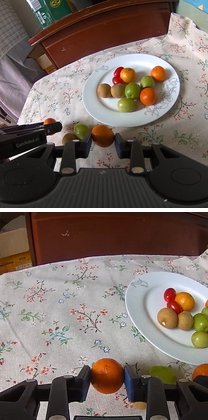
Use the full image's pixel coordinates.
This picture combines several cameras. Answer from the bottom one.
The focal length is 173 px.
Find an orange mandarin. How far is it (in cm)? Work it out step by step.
Pixel: (107, 375)
Edges: (107, 358), (107, 394)
Size in pixels = 394 - 358 = 36 px
True size: about 3.1 cm
Depth = focal length * true size / size in pixels = 173 * 3.1 / 36 = 14.9 cm
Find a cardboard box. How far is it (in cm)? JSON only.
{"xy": [9, 248], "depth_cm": 36.4}
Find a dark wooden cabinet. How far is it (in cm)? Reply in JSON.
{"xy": [119, 228], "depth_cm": 30.2}
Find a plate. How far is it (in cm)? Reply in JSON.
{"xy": [138, 304], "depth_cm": 25.6}
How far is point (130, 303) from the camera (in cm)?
24.9
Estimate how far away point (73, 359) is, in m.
0.200
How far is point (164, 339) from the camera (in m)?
0.217
